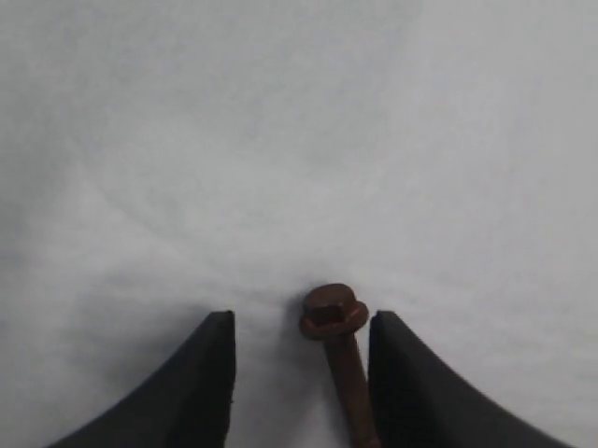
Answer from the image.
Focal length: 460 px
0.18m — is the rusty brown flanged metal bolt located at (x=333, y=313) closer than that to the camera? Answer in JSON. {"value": true}
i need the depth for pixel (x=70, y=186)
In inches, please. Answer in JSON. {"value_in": 4.5}
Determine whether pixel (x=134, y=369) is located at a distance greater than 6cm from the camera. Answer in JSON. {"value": true}
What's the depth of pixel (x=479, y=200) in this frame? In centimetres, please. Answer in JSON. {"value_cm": 16.9}
